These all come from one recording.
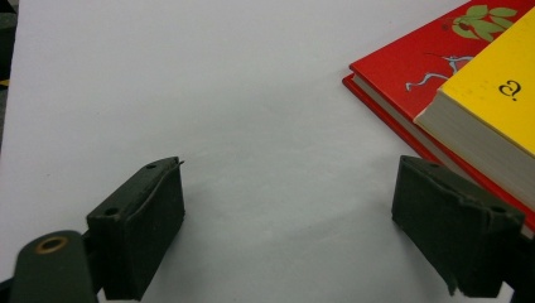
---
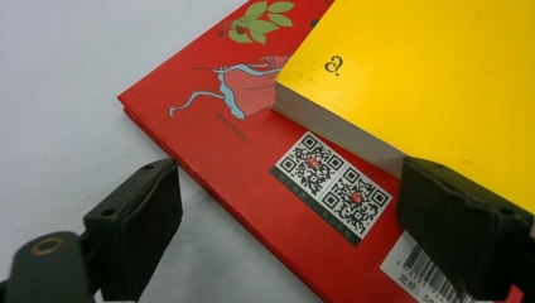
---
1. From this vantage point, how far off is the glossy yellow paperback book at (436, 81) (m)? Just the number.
0.094
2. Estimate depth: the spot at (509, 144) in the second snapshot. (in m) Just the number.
0.087
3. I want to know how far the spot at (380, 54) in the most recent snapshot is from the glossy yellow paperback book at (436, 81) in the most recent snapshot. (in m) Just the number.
0.021
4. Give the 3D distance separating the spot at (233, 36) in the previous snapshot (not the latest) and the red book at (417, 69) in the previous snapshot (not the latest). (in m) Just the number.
0.094
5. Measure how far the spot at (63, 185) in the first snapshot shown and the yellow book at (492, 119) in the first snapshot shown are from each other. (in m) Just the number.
0.156
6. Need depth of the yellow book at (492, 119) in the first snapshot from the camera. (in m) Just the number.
0.086
